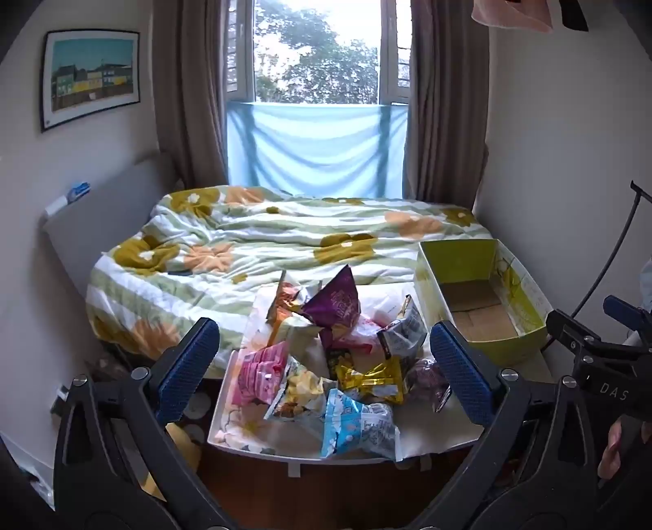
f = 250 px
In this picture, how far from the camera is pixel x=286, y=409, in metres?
It's roughly 0.311 metres from the lens.

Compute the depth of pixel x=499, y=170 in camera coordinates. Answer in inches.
Looks like 47.8 inches.

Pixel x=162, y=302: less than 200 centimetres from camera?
Yes

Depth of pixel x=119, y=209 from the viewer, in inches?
It's roughly 37.2 inches from the lens.

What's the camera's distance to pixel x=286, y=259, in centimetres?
104.6 centimetres or so.

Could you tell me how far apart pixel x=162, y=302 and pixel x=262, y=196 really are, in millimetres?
Looks like 885 millimetres.

